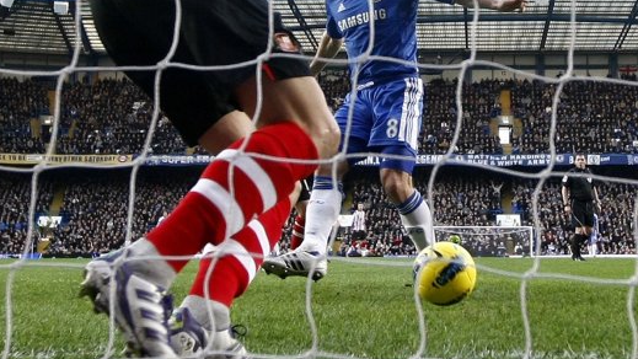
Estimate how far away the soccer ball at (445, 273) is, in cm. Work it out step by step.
Endpoints: (445, 241), (445, 306)
True size ≈ 28.6 cm
Size in the image = 306 - 241 = 65 px
Focal length ≈ 910 px
Distance = focal length · true size / size in the image = 910 · 28.6 / 65 = 400.4 cm
